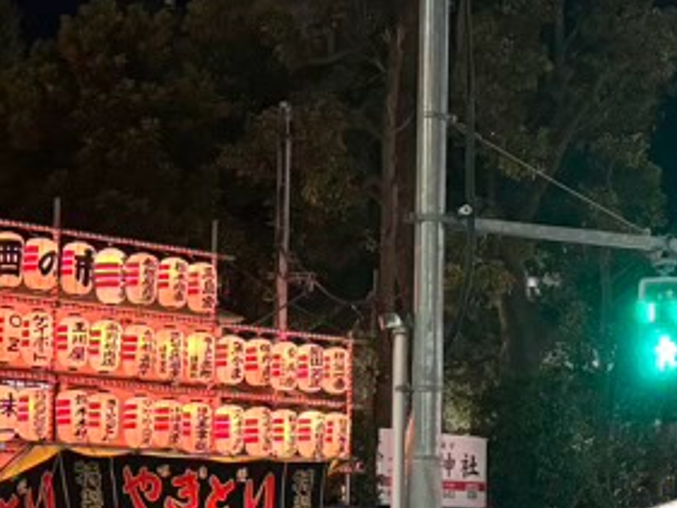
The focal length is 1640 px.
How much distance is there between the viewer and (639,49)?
34.6 meters

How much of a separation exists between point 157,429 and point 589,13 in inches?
541

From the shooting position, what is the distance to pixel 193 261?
29.3 m

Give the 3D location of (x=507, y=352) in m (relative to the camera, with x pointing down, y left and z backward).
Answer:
(2.23, -3.79, -36.93)

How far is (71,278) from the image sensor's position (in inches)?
1049

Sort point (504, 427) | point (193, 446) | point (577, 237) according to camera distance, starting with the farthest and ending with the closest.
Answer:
point (504, 427), point (193, 446), point (577, 237)

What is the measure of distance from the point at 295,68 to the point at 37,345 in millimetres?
10067

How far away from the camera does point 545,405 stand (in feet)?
110

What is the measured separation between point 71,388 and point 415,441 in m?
15.5

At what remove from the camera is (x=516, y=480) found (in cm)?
3355

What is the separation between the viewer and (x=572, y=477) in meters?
33.4

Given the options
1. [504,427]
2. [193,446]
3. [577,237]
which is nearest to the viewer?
[577,237]

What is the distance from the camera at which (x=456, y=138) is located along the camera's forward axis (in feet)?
111

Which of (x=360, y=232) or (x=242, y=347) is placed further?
(x=360, y=232)

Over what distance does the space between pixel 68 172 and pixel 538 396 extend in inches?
443

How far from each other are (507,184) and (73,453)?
19.9 meters

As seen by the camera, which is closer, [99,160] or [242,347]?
[242,347]

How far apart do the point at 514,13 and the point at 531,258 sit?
5.42m

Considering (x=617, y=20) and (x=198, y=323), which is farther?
(x=617, y=20)

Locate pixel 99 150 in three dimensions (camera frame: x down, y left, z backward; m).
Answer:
(-2.23, 5.15, -35.50)

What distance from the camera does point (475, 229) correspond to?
12135mm

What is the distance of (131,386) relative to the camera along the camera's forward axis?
2734 cm

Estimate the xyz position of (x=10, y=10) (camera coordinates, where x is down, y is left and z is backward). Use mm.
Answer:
(-6855, 9247, -46509)
